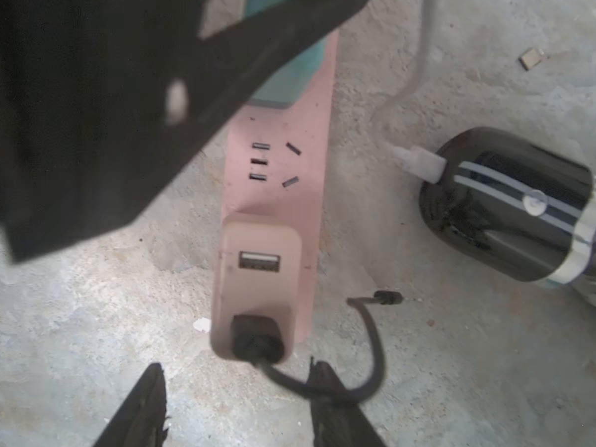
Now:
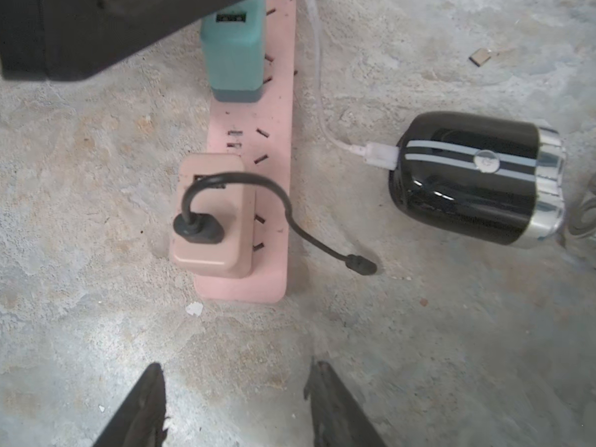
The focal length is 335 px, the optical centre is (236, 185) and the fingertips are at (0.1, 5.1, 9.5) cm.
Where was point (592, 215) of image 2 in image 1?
out of view
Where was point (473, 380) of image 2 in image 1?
[462, 391]
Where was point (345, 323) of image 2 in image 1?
[355, 341]
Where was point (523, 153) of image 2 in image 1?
[570, 200]
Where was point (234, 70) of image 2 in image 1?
[272, 84]
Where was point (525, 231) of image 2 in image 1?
[547, 276]
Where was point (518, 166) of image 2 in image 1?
[562, 214]
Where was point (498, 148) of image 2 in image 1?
[549, 189]
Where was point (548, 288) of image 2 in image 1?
[541, 312]
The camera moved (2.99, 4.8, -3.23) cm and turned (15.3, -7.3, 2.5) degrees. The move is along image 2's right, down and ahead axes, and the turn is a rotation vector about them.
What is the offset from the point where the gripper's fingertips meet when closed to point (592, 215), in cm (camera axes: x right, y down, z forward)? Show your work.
Same point in image 1: out of view, so can't triangulate
Depth by eye ~ 15.3 cm
Right of the camera ~ 16.4 cm
Down from the camera ~ 1.2 cm
Offset = (right, down, depth) - fingertips = (16.4, 1.2, 15.3) - (0.1, 5.1, 9.5) = (16.3, -3.9, 5.8) cm
If I closed now, would that point be between the fingertips? no
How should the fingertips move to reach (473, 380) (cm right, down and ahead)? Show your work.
Same point in image 1: (462, 391)
Lens distortion: small
With the camera's turn undone = (462, 391) rotated by (-15.3, 7.3, -2.5) degrees = (620, 567)
Parallax in y = 567 - 380 = 187 px
Pixels from centre = 567 - 185 = 382 px
Depth = (focal length * move down - pixels from centre * move ahead) / parallax = (335 * 4.8 - 382 * (-3.23)) / 187 = (1608 - (-1233.86)) / 187 = 2841.86 / 187 = 15.2 cm
Right of the camera ~ 10.8 cm
Down from the camera ~ 8.2 cm
Offset = (right, down, depth) - fingertips = (10.8, 8.2, 15.2) - (0.1, 5.1, 9.5) = (10.7, 3.1, 5.7) cm
If I closed now, would that point be between the fingertips? no
